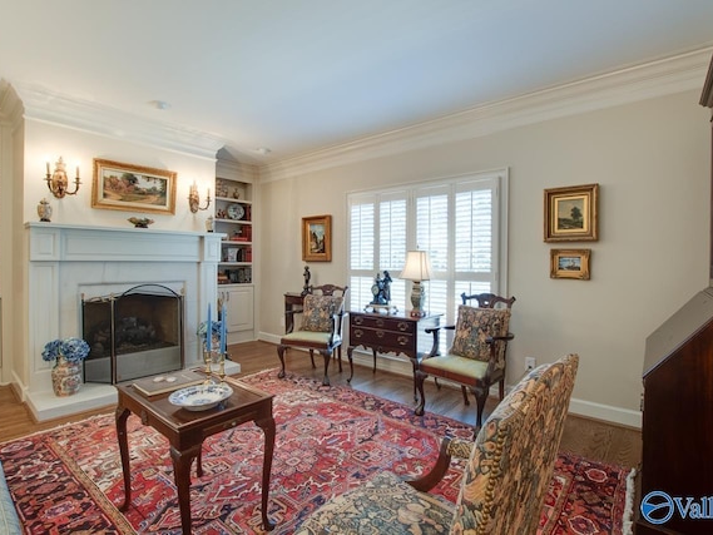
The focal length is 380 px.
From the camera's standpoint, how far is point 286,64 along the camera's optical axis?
9.75 ft

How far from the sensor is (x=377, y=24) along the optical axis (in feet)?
8.09

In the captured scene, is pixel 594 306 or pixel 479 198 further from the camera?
pixel 479 198

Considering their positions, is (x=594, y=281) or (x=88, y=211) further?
(x=88, y=211)

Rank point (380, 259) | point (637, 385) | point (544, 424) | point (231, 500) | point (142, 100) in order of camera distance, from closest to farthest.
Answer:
1. point (544, 424)
2. point (231, 500)
3. point (637, 385)
4. point (142, 100)
5. point (380, 259)

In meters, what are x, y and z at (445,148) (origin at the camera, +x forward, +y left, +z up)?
(4.13, -0.97, 1.29)

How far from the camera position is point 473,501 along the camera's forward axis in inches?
34.0

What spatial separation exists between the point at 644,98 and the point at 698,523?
289 cm

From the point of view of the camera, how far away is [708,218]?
2715 millimetres

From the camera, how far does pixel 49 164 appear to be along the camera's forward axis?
3667 millimetres

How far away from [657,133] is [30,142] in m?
5.35

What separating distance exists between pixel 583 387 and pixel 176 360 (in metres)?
4.18

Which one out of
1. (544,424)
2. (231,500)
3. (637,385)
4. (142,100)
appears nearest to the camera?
(544,424)

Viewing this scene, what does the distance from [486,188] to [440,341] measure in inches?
65.6

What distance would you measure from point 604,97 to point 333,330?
10.9 feet

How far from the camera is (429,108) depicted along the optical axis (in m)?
3.81

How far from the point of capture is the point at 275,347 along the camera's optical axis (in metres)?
5.80

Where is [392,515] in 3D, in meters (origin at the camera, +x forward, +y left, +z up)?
(1.33, -0.13, -0.87)

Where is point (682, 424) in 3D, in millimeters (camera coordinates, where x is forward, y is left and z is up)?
(1695, -1468, -706)

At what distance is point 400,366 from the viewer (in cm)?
451

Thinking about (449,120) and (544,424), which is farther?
(449,120)

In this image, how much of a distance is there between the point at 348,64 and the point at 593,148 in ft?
7.06

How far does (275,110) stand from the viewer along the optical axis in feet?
12.8
